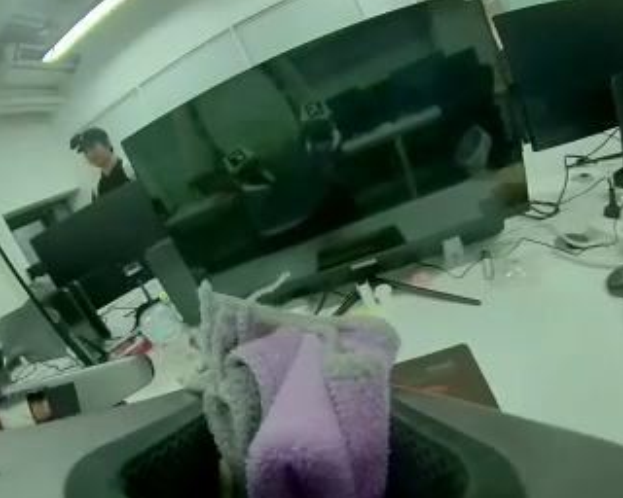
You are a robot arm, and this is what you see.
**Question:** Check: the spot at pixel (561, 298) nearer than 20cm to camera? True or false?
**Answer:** False

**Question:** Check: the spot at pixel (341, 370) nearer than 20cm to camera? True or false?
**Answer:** True

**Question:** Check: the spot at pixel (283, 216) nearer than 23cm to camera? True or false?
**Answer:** False

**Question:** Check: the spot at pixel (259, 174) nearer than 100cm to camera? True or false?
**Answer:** True

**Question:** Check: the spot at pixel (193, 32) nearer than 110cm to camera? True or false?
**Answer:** False

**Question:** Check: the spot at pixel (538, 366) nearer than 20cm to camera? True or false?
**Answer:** False

